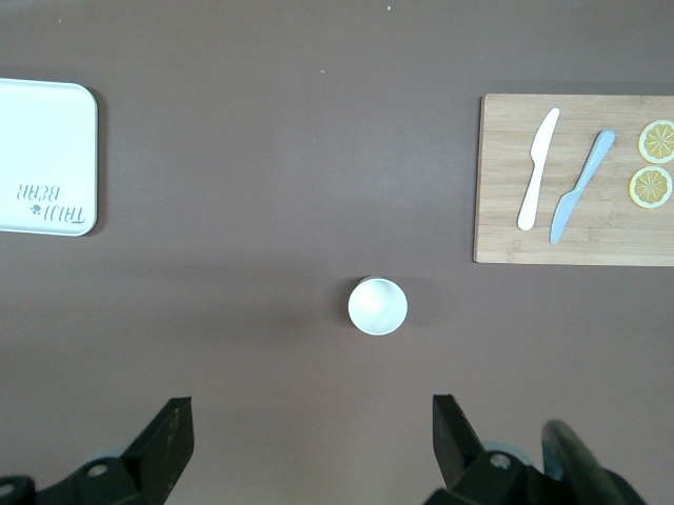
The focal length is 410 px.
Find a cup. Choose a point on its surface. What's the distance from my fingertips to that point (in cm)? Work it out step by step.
Where the fingertips would meet: at (312, 402), depth ≈ 16.4 cm
Cup: at (377, 302), depth ≈ 59.1 cm
Ahead = object depth - fingertip depth = 59.1 - 16.4 = 42.7 cm
Right of the fingertips ≈ 6.6 cm
Down from the fingertips ≈ 1.0 cm
Distance = sqrt(ahead^2 + right^2 + down^2) = sqrt(42.7^2 + 6.6^2 + 1.0^2) = 43.2 cm
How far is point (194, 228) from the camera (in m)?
0.609
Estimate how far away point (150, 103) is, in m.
0.589
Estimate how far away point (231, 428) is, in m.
0.643
